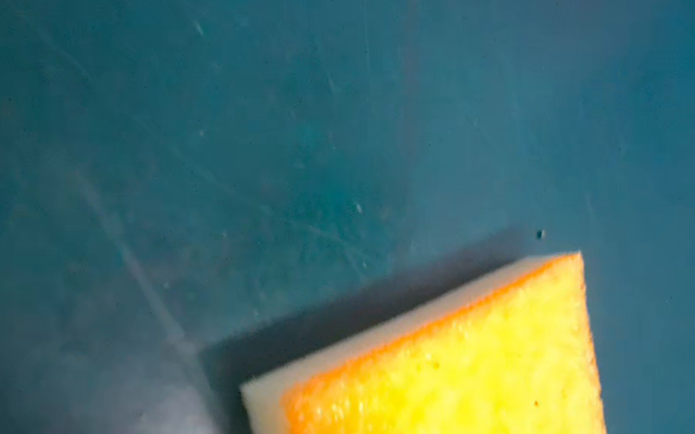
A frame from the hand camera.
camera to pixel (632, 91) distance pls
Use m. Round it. 0.26 m.
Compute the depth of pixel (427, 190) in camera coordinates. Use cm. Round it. 15 cm, roughly.
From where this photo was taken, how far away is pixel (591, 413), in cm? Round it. Somewhere near 16 cm.
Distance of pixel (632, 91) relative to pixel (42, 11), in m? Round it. My estimate is 0.26 m.
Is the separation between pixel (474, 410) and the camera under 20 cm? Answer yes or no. yes
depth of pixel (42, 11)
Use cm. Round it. It's roughly 9 cm from the lens.
